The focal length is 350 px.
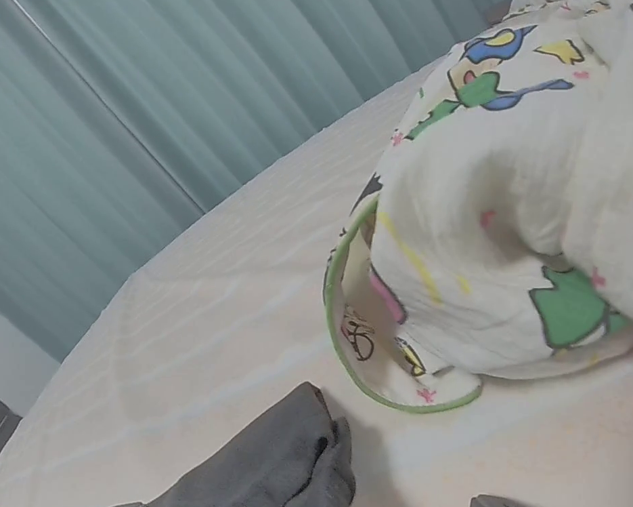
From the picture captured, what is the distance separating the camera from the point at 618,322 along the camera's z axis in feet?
0.226

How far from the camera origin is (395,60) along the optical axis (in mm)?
1241

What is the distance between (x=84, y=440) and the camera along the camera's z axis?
303 millimetres

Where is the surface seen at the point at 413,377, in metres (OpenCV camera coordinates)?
(0.036, 0.044, 0.122)

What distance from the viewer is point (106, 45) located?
1200 millimetres

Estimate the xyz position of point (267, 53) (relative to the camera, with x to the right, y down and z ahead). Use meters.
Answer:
(-0.169, -0.740, 1.238)

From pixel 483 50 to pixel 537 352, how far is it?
0.150m

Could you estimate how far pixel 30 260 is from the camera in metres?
1.645

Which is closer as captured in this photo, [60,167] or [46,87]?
[46,87]

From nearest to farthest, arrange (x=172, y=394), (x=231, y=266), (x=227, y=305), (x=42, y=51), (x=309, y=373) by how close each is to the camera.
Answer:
(x=309, y=373) → (x=172, y=394) → (x=227, y=305) → (x=231, y=266) → (x=42, y=51)

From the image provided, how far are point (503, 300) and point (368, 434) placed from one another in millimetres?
76

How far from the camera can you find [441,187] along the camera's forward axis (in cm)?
8.0

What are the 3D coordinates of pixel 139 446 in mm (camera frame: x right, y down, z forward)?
(-135, 141, 220)

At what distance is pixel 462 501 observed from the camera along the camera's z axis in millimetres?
82

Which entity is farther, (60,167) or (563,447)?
(60,167)

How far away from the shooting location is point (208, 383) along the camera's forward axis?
23.2 centimetres

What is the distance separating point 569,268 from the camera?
0.263ft

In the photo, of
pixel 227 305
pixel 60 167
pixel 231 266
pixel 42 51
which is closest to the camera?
pixel 227 305

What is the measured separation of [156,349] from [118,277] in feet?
5.156

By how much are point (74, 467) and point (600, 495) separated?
0.415 meters

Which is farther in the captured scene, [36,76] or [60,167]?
[60,167]

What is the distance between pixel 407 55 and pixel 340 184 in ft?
3.483

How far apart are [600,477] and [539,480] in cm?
1.7
